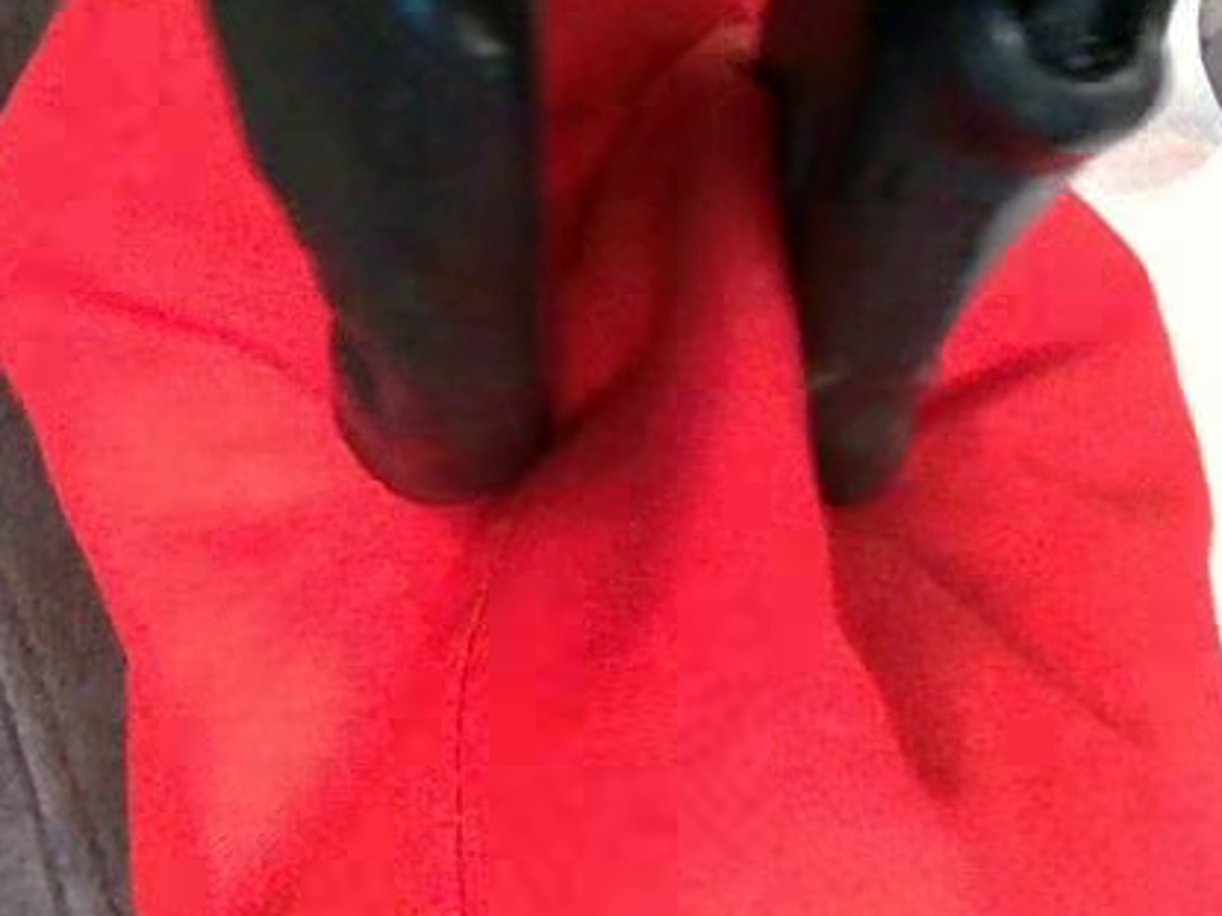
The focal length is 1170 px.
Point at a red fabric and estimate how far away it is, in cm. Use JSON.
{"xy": [652, 846], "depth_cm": 7.4}
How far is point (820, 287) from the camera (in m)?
0.068
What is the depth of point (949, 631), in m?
0.098
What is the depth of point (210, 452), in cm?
10.2
